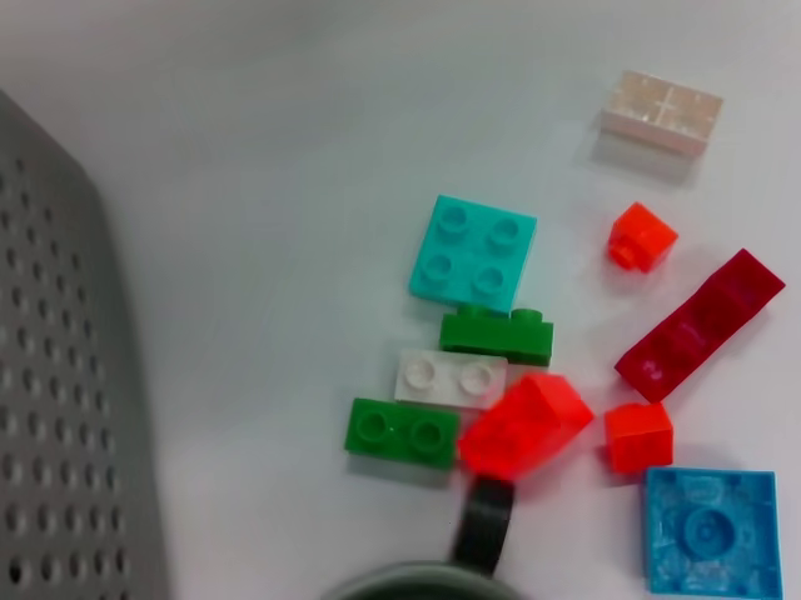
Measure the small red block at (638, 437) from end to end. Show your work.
Physical size ≈ 1.7 cm
Edges: (607, 442), (672, 432)
Size in the image = √((672 - 607)² + (442 - 432)²) = 66 px
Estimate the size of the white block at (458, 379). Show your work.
Physical size ≈ 3.0 cm
Edges: (398, 373), (503, 385)
Size in the image = √((503 - 398)² + (385 - 373)²) = 106 px
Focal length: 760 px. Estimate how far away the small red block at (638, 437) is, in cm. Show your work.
Distance from the camera = focal length × physical size / size in the image = 760 × 1.7 / 66 = 19.6 cm
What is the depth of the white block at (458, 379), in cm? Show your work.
Distance from the camera = focal length × physical size / size in the image = 760 × 3.0 / 106 = 21.5 cm
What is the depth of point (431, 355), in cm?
21.7
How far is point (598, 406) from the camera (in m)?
0.22
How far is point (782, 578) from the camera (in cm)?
19.7
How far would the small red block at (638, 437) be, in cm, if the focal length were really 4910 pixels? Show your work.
Distance from the camera = focal length × physical size / size in the image = 4910 × 1.7 / 66 = 126.5 cm
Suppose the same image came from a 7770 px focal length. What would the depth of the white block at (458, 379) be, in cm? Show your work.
Distance from the camera = focal length × physical size / size in the image = 7770 × 3.0 / 106 = 219.9 cm
